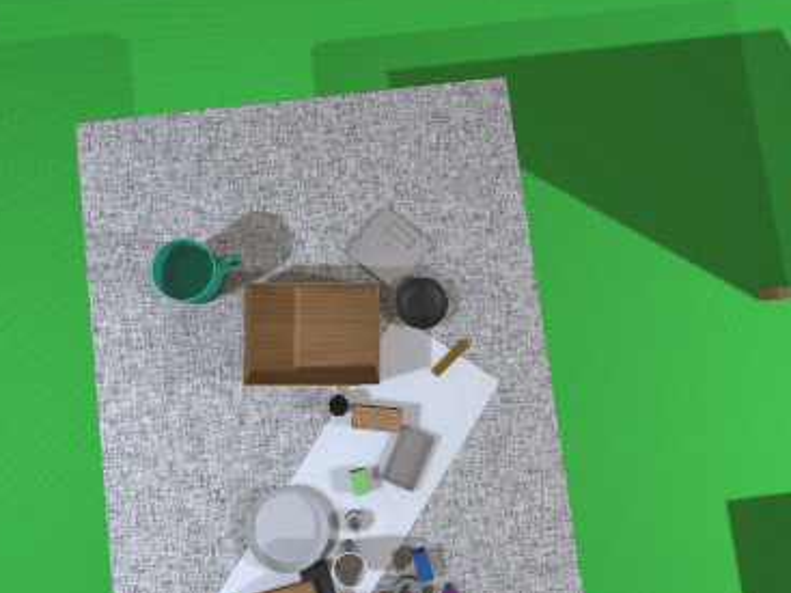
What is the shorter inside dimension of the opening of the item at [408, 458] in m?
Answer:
0.052 m
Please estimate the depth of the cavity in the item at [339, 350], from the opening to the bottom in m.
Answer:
0.083 m
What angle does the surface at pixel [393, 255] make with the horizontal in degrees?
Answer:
2 degrees
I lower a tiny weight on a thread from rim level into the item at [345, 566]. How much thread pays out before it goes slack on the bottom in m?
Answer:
0.071 m
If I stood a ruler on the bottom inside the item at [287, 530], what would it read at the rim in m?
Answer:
0.014 m
